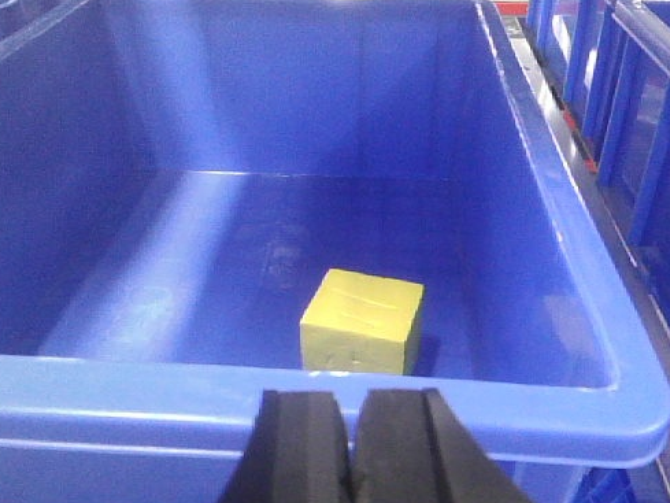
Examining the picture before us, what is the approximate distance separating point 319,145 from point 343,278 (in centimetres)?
26.0

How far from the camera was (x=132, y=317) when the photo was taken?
0.48 m

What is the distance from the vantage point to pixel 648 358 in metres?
0.21

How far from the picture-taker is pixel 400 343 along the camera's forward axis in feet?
1.19

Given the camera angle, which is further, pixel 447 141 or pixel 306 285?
pixel 447 141

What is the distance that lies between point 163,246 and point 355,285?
214 mm

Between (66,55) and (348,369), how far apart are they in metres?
0.34

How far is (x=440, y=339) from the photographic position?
454 millimetres

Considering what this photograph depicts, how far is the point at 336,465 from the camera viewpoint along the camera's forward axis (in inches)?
3.51

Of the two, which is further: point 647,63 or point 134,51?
point 134,51

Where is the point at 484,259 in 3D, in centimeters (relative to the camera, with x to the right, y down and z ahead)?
(9.7, 0.5, 44.0)

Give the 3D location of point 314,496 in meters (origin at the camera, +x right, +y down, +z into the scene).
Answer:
(-0.002, 0.030, 0.083)

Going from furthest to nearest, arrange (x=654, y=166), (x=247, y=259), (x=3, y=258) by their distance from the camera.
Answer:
(x=247, y=259)
(x=654, y=166)
(x=3, y=258)

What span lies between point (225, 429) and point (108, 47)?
0.49 meters

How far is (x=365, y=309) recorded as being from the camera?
38.6 cm

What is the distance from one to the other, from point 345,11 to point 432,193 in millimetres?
177

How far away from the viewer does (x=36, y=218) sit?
0.48 m

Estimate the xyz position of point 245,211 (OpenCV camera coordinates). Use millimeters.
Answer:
(-79, -35, 601)

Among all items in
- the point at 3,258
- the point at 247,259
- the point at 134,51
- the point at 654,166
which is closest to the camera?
the point at 3,258

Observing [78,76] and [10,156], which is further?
[78,76]

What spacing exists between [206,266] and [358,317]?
19.1 cm

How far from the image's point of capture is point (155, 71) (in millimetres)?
617

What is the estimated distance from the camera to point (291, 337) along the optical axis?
46.0 cm
